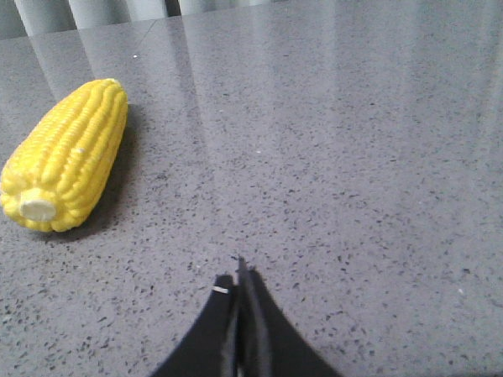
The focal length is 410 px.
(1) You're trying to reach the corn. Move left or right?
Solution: left
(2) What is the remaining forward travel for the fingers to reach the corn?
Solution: 100 mm
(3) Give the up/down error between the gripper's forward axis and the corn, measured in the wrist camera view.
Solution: up by 5 mm
